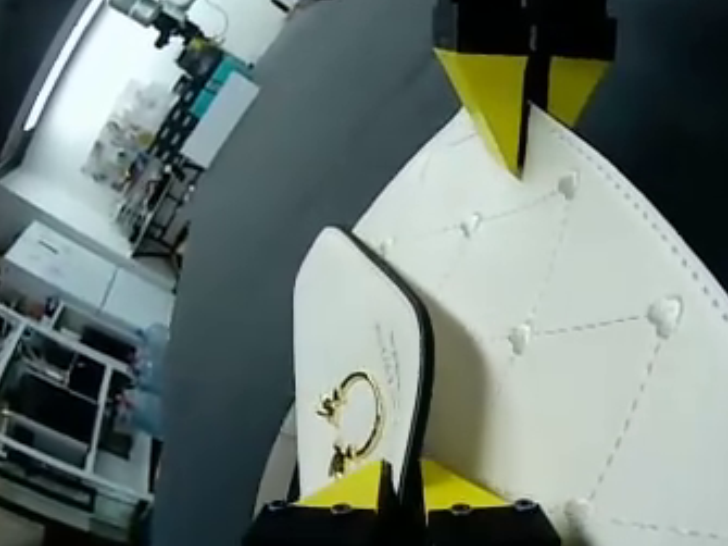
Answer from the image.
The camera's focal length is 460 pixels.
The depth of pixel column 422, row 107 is 31.9 cm.
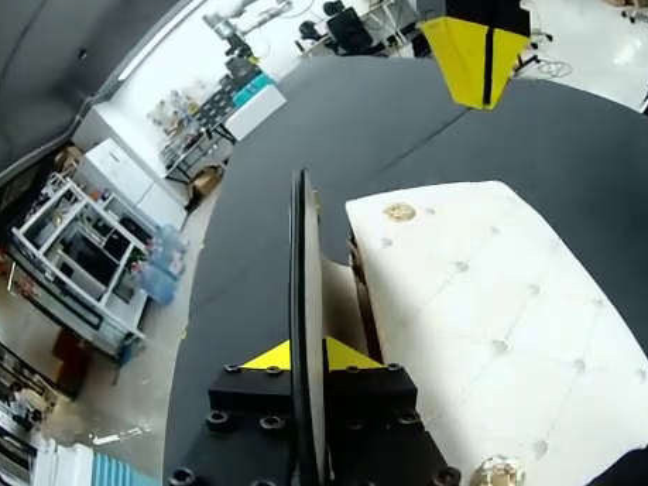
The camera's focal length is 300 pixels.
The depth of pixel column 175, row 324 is 249.9 cm.
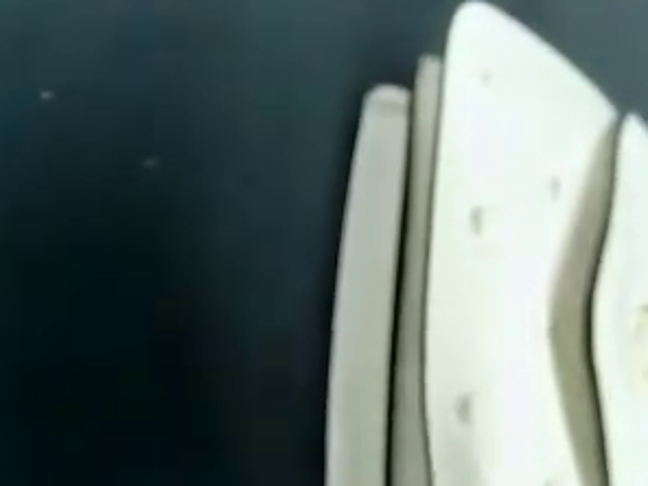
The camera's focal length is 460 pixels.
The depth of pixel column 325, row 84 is 18.2 cm.
